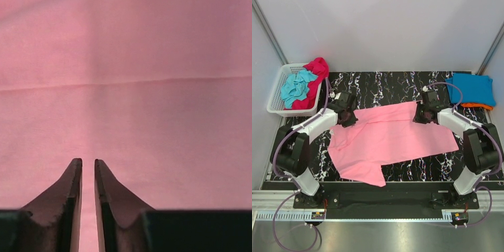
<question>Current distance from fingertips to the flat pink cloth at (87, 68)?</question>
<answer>The distance from the fingertips to the flat pink cloth at (87, 68) is 7.7 centimeters.</answer>
